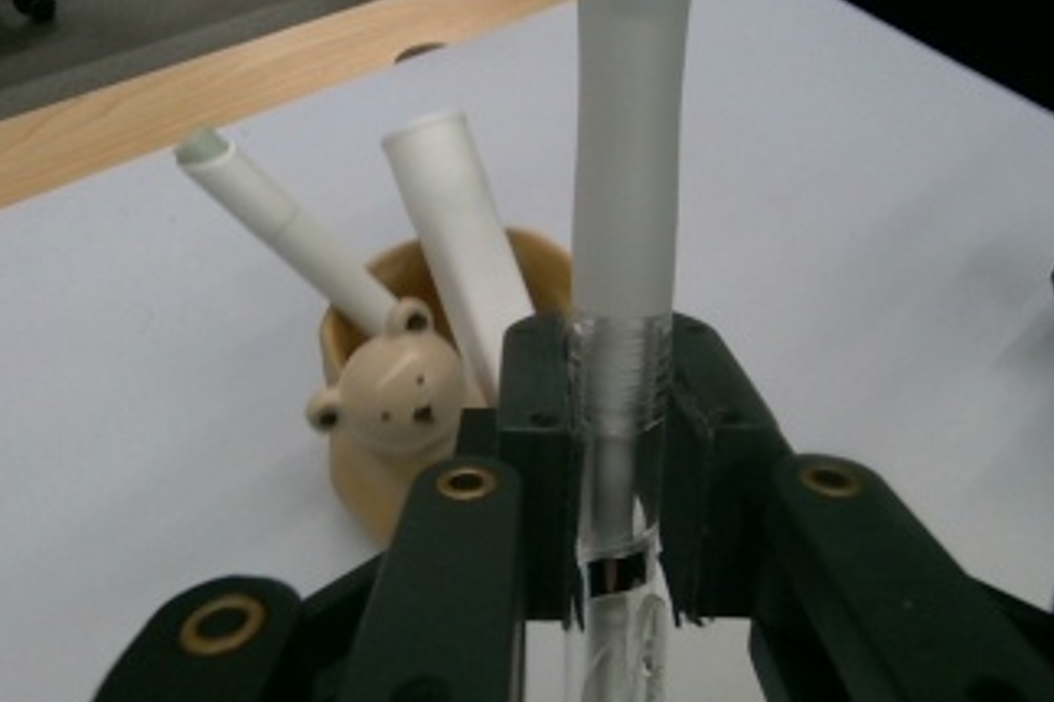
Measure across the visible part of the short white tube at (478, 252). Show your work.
True size ≈ 2.1 cm
Endpoints: (432, 269), (506, 242)
Size in the image = √((506 − 432)² + (269 − 242)²) = 79 px
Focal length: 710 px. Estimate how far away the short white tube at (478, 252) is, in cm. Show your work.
Depth = focal length × true size / size in the image = 710 × 2.1 / 79 = 18.9 cm
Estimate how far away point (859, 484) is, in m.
0.070
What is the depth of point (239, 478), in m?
0.240
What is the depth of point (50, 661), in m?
0.203
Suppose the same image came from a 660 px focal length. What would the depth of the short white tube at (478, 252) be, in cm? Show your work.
Depth = focal length × true size / size in the image = 660 × 2.1 / 79 = 17.5 cm
